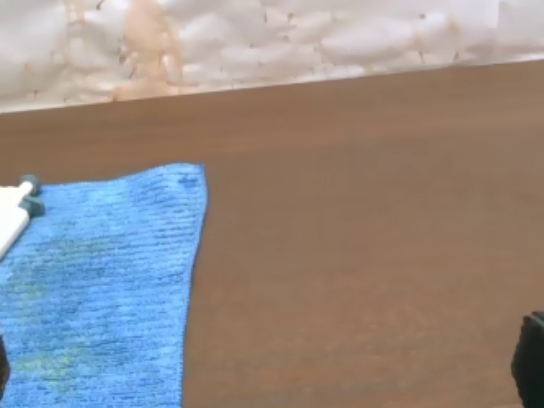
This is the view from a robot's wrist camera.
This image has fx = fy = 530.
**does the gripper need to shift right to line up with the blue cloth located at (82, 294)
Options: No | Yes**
No

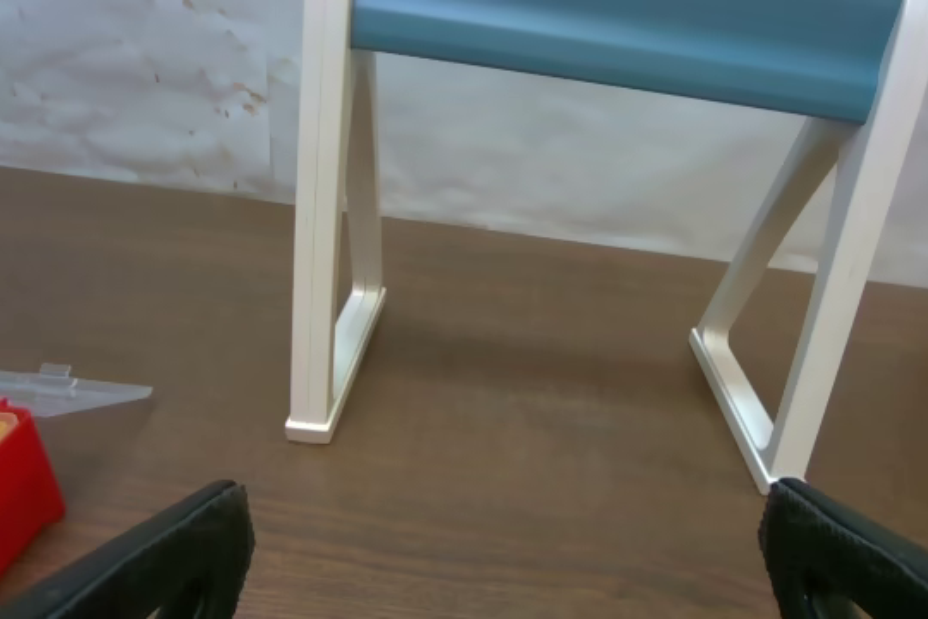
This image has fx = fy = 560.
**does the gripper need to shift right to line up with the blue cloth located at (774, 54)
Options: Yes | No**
Yes

